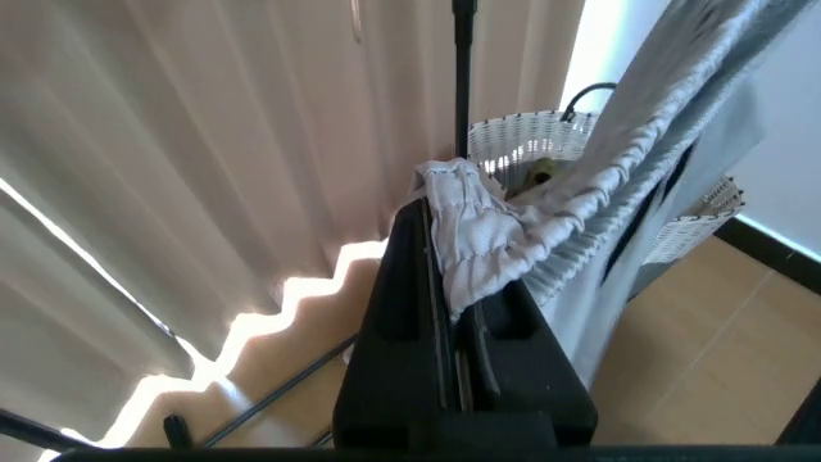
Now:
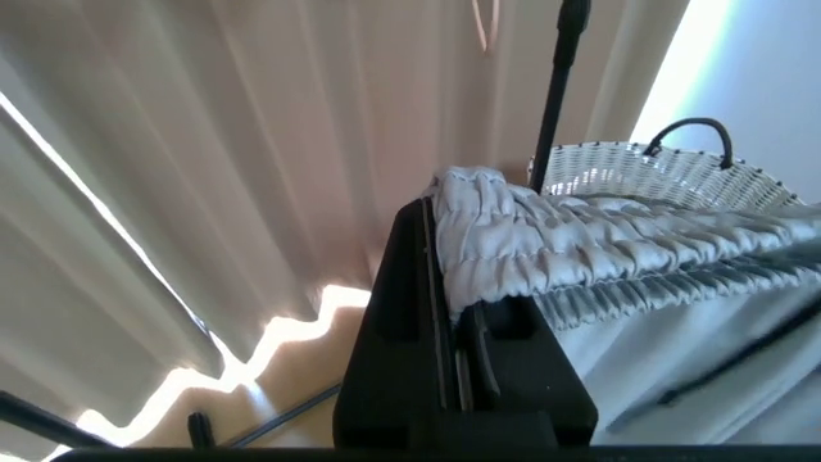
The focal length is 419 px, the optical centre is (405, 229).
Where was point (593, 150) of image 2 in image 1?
[516, 122]
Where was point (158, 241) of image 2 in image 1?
[110, 251]
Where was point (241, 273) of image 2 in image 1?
[199, 275]
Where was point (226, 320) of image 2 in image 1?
[191, 323]
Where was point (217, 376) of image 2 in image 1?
[188, 377]
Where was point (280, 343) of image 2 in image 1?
[247, 338]
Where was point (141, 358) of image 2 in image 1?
[109, 372]
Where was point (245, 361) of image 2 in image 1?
[214, 359]
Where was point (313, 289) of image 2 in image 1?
[274, 283]
